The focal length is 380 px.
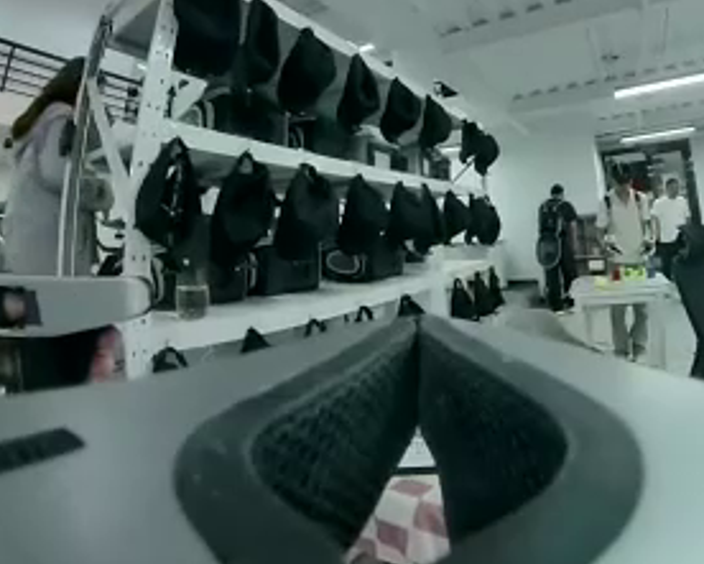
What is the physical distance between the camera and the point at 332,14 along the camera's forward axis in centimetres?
243.0

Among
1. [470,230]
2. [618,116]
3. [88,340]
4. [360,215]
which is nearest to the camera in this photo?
[88,340]

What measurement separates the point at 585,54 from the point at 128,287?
4.148m

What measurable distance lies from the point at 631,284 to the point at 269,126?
2428 mm

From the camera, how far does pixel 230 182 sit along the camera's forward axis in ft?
2.755

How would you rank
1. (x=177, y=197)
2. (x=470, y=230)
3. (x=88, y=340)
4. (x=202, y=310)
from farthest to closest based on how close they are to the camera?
(x=470, y=230) > (x=202, y=310) > (x=177, y=197) > (x=88, y=340)

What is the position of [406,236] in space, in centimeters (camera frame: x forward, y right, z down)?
(138.2, 19.3, -15.8)

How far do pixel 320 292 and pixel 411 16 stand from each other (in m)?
2.366

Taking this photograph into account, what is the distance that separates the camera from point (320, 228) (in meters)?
1.005

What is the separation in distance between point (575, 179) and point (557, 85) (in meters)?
1.422

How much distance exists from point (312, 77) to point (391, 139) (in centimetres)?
51.9

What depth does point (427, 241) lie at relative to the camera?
1.543 meters

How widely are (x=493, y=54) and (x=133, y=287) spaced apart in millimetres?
3763

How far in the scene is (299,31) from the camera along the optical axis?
3.128ft

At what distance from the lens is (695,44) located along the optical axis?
237.4 centimetres

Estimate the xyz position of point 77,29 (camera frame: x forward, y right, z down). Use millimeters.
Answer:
(2542, -2485, -1885)

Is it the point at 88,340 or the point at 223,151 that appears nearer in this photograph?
the point at 88,340

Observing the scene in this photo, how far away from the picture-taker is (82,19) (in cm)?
243.3

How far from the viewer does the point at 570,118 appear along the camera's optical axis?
13.989 feet

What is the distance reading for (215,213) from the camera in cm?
84.3

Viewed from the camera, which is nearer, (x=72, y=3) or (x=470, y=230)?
(x=470, y=230)

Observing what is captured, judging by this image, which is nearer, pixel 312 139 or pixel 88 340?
pixel 88 340

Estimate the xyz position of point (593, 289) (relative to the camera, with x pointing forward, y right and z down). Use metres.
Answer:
(2.312, 1.550, 0.143)
